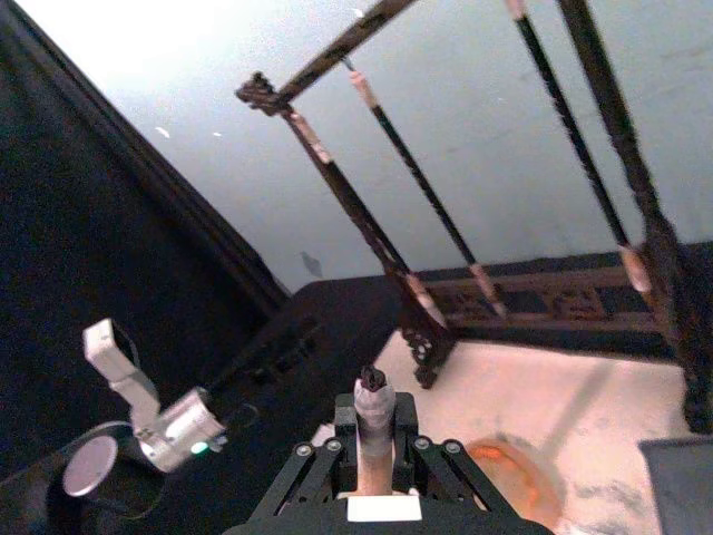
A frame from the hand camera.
Q: Is pixel x=179, y=385 nearer the camera than pixel x=529, y=336, or is it the reverse?
(A) pixel x=179, y=385
(B) pixel x=529, y=336
A: B
Q: Is pixel x=526, y=138 nearer the camera than pixel x=703, y=167, or is it the reverse?
(A) pixel x=703, y=167
(B) pixel x=526, y=138
A: A
Q: What's the length of the vector from pixel x=496, y=117 to pixel x=179, y=385?
(A) 64 inches
(B) 230 inches
(C) 34 inches
(D) 121 inches
A: C
Q: Give me the range from the camera to pixel x=447, y=125.
(A) 40 inches
(B) 20 inches
(C) 82 inches
A: B
Q: Depth to pixel x=496, y=117, please.
(A) 33 inches
(B) 18 inches
A: B
Q: How far back from the lens is pixel x=328, y=21?
(A) 84 inches
(B) 20 inches
(C) 41 inches
(D) 174 inches
A: B
